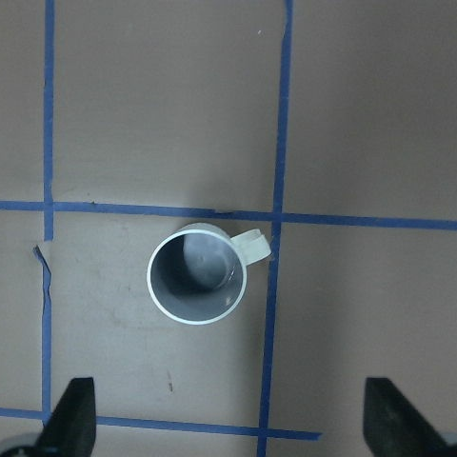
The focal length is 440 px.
To be level with the cup seen at (197, 274), the gripper must still advance 25 cm.
